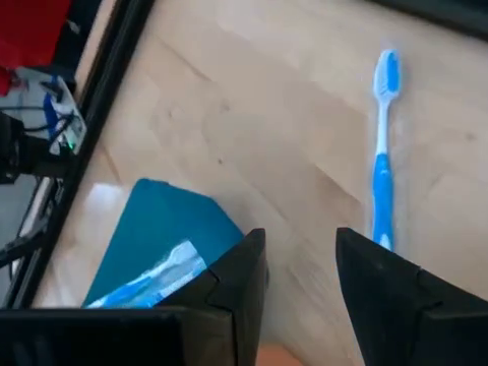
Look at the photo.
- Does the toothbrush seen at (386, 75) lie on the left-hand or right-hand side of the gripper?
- right
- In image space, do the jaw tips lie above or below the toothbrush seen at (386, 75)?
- below
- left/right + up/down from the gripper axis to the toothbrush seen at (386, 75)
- right: 0.062 metres / up: 0.048 metres
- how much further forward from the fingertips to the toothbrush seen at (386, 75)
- 0.117 metres
